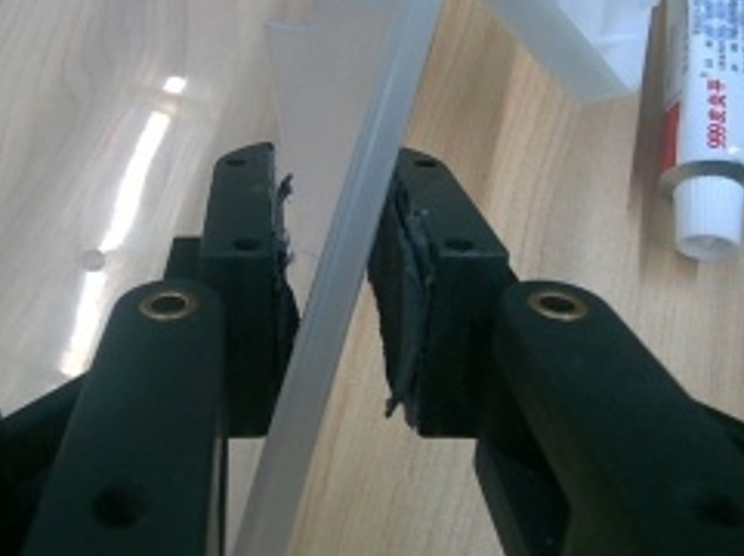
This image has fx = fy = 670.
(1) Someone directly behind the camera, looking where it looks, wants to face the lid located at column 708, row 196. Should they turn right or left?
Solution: Right
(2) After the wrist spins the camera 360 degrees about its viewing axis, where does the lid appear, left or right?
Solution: Right
